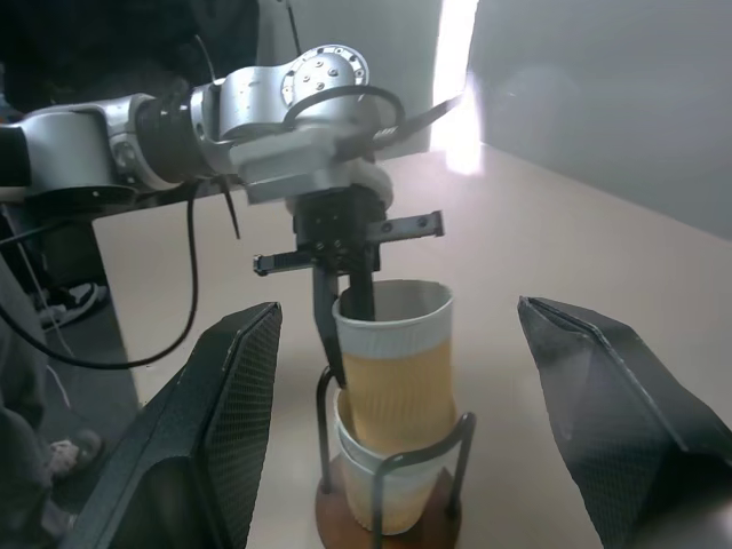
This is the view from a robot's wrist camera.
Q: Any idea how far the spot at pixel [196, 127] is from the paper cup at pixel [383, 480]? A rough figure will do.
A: Around 0.24m
